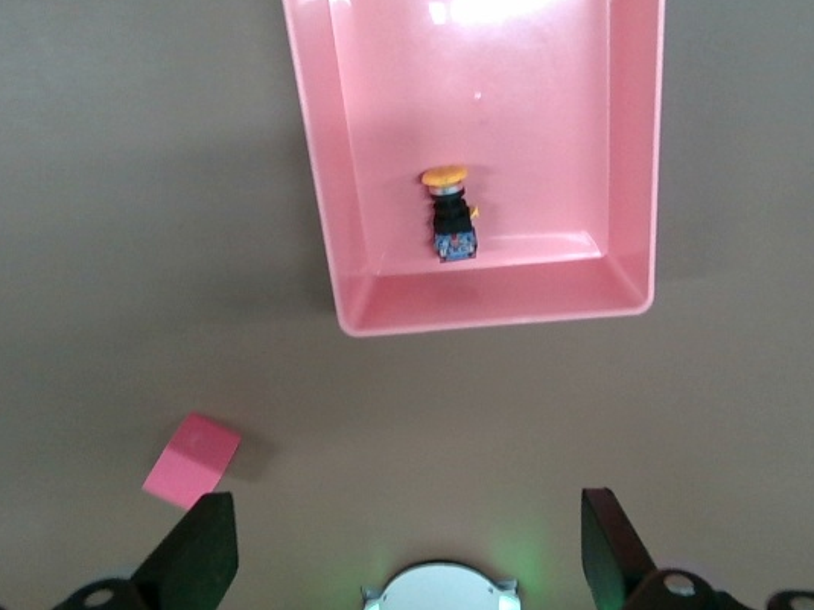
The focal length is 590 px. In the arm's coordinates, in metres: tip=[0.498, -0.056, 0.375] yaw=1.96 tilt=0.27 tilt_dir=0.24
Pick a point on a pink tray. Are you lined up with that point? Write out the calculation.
Pink tray: at (490, 44)
Going straight down, the gripper lands at: (446, 200)
Offset right in the picture ~ 0.035 m
Offset up in the picture ~ 0.121 m
Picture right, in the arm's axes = (cos(yaw), sin(yaw)) = (cos(1.96), sin(1.96)) = (-0.379, 0.925)
Picture up, in the arm's axes = (-sin(yaw), cos(yaw)) = (-0.925, -0.379)
Move = offset right * picture right + offset up * picture up = 0.035 * (-0.379, 0.925) + 0.121 * (-0.925, -0.379) = (-0.125, -0.013) m
Goal = tip + move = (0.498, -0.056) + (-0.125, -0.013) = (0.373, -0.069) m
Distance to move = sqrt((-0.125)**2 + (-0.013)**2) = 0.126 m
Lined up (within 0.02 m)? 0.126 >= 0.02, so no
